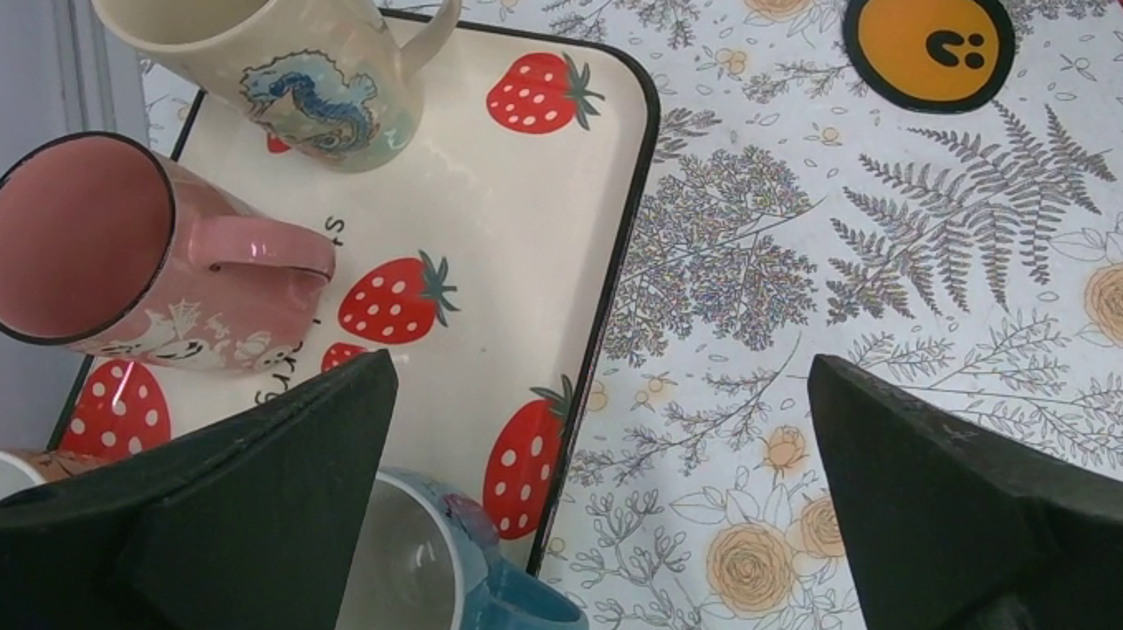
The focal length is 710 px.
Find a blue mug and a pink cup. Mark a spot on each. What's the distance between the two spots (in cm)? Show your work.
Blue mug: pixel (437, 596), depth ≈ 32.4 cm
Pink cup: pixel (129, 265), depth ≈ 32.8 cm
Difference across the image ≈ 21.0 cm
Depth difference = 32.8 − 32.4 = 0.4 cm
Straight-line distance = √(difference across the image² + depth difference²) = √(21.0² + 0.4²) = 21.0 cm
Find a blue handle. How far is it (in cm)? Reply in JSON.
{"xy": [535, 627], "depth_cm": 24.4}
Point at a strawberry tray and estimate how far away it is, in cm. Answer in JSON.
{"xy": [485, 224], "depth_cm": 37.7}
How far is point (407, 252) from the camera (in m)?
0.38
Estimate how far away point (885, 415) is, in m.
0.11
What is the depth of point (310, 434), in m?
0.11
